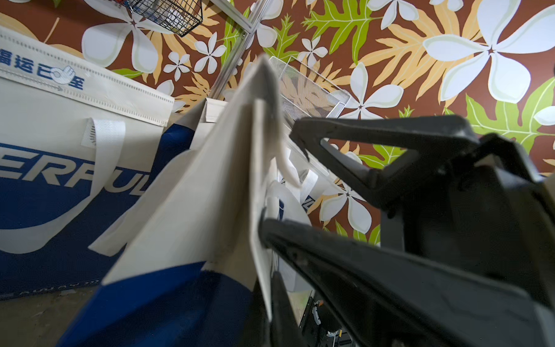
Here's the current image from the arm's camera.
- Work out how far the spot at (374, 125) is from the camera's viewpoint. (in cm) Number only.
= 10.3
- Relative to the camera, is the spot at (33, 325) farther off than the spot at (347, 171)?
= Yes
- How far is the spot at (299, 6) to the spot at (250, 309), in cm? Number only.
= 86.4
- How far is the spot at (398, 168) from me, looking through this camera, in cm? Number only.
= 11.7
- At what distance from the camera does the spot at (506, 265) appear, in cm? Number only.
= 6.9
